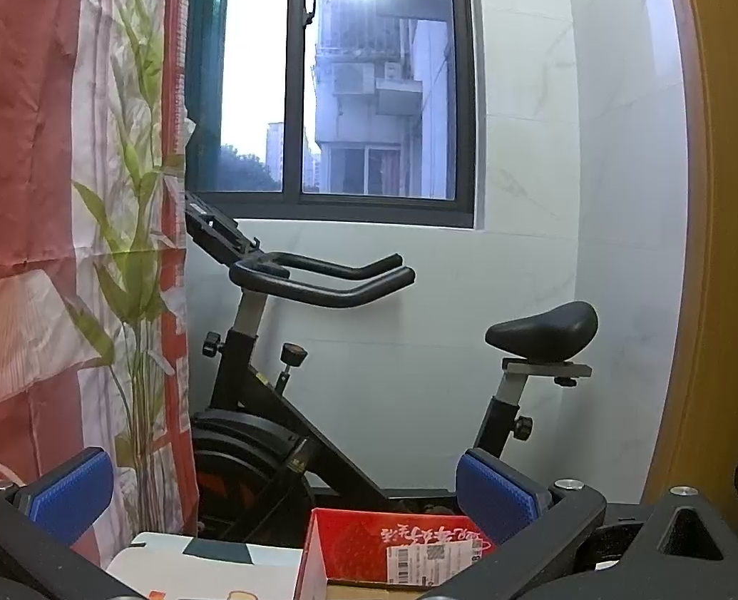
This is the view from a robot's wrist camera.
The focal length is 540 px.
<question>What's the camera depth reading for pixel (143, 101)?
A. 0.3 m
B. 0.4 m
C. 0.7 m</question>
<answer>C.</answer>
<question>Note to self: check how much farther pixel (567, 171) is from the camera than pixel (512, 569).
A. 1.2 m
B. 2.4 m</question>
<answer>A.</answer>
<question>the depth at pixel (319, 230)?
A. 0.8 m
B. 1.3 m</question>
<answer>B.</answer>
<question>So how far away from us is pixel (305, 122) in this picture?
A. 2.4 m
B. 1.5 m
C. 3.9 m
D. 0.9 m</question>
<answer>B.</answer>
